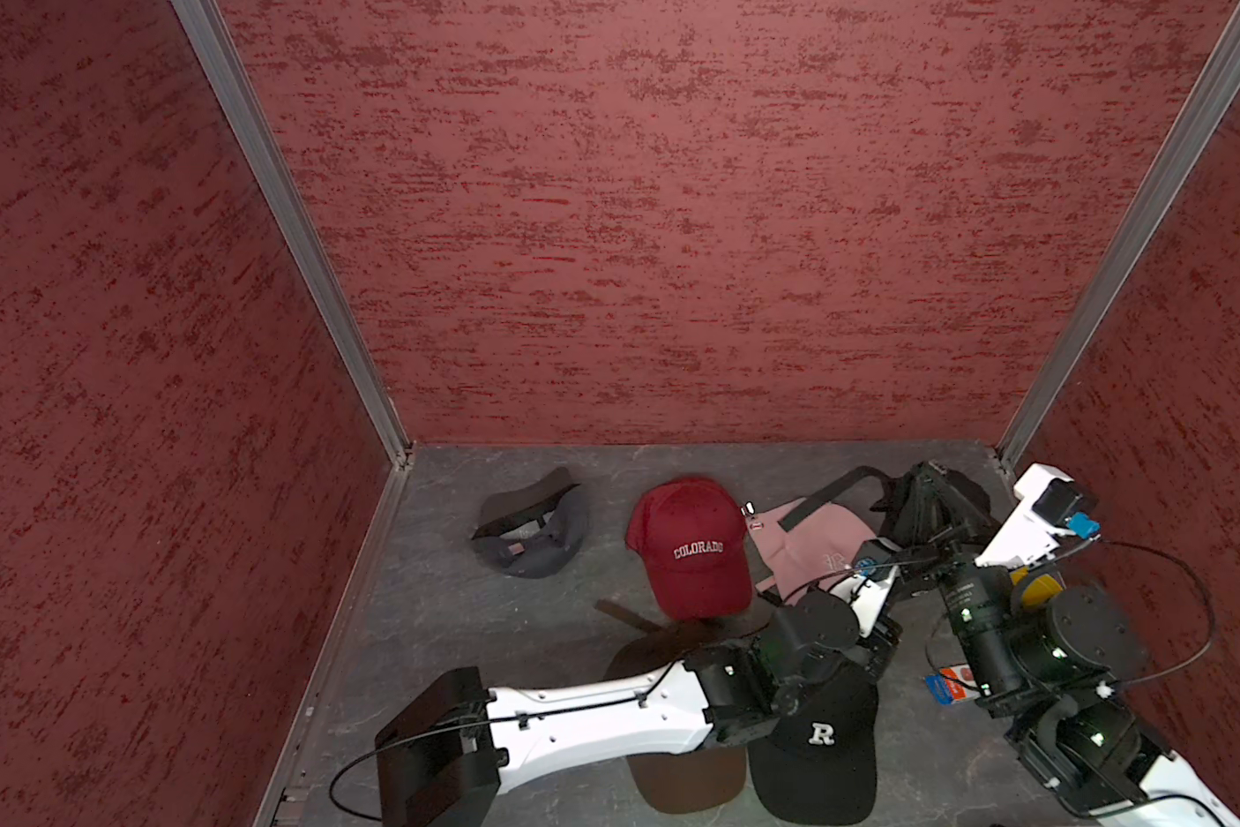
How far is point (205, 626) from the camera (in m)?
0.757
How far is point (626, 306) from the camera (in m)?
1.022
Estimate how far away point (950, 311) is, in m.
1.035
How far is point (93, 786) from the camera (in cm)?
61.8
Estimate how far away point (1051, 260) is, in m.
0.971
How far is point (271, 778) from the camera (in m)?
0.895
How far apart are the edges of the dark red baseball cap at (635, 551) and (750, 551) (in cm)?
19.0
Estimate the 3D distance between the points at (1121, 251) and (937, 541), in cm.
69.0
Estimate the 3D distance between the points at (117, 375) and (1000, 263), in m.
1.131
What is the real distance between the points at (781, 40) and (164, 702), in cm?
102.4
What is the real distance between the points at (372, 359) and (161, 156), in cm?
43.5
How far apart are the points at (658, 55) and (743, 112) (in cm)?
12.3
